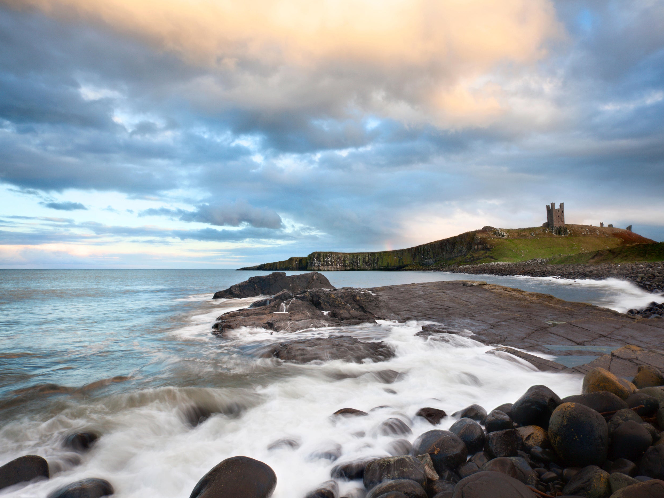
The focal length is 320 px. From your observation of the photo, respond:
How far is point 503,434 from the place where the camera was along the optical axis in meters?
4.09

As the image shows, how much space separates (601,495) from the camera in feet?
9.71

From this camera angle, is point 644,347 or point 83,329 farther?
point 83,329

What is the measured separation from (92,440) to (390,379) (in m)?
5.67

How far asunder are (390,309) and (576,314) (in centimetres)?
760

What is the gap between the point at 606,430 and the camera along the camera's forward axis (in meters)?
3.53

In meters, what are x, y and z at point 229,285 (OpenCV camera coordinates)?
(-16.30, 6.00, 52.22)

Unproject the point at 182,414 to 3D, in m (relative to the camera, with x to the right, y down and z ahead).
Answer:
(-2.87, 3.20, 6.31)

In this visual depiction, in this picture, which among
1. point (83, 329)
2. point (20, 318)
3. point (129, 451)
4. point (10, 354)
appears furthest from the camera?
point (20, 318)

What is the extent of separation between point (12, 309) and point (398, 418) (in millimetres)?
29905

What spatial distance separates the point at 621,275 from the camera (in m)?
32.2

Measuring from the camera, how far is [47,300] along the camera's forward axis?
98.8ft

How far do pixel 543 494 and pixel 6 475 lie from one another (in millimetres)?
6368

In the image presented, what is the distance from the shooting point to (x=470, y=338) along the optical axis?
10243 mm

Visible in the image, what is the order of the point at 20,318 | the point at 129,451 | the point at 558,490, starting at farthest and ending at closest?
the point at 20,318 → the point at 129,451 → the point at 558,490

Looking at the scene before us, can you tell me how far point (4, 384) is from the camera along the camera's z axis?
8.09m

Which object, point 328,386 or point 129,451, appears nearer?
point 129,451

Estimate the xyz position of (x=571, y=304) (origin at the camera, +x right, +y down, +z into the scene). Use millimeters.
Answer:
(11197, 2611, 14539)

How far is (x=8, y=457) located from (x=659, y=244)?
213 ft

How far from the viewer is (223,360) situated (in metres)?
9.61

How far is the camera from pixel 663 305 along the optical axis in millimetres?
15417

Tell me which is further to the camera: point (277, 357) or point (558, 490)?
point (277, 357)

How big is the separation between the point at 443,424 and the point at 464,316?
353 inches
